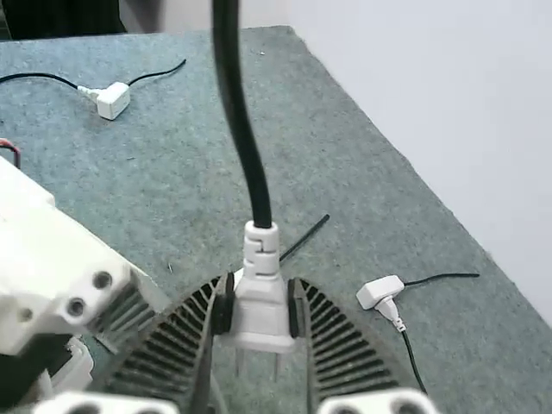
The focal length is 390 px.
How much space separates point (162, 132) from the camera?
50.1 centimetres

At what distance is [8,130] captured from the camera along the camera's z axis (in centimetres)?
44.4

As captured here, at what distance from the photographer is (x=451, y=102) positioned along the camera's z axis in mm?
533

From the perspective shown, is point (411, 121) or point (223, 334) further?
point (411, 121)

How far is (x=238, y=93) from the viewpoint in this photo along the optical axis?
0.10 m

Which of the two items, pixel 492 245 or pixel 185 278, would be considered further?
pixel 492 245

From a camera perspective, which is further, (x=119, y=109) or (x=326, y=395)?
(x=119, y=109)

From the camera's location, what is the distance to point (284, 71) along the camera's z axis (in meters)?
0.65

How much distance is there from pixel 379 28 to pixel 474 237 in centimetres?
34.4

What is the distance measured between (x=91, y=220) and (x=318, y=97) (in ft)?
1.27

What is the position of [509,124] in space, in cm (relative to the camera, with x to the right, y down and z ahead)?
(27.4, -10.2, 47.7)

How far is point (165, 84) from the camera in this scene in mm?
552

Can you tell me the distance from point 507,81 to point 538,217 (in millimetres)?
169

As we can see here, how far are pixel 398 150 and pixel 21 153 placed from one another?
0.51 m

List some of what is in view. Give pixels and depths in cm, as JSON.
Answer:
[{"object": "white two-prong plug", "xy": [258, 318], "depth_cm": 12.5}]

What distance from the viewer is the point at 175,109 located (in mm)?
529

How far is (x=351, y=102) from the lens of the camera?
0.65m

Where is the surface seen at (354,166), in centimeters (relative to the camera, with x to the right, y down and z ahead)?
(10.1, -6.1, 56.3)
